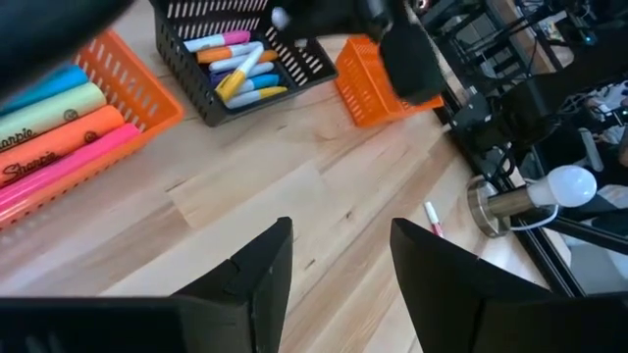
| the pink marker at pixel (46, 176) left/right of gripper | left |
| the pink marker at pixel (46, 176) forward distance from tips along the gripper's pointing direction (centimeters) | 8 |
